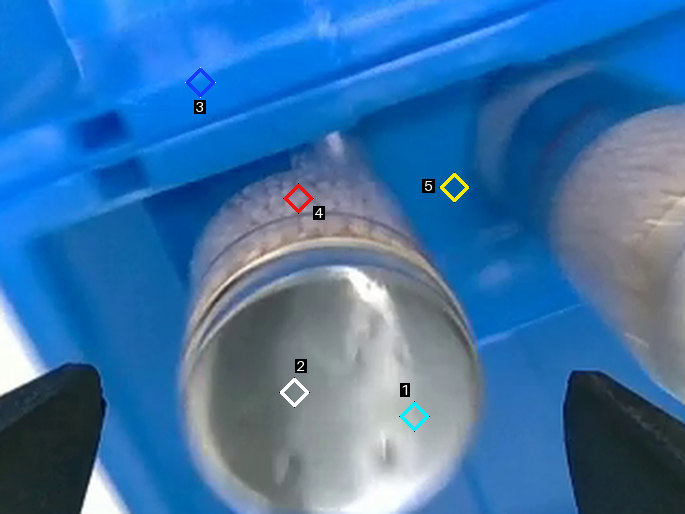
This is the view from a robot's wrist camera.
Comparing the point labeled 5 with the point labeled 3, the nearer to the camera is the point labeled 3.
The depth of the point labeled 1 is 16.5 centimeters.
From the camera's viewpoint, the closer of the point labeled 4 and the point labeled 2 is the point labeled 2.
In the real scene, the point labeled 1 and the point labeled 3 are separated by 8.3 centimeters, point to point.
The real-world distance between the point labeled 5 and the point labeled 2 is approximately 16.7 centimeters.
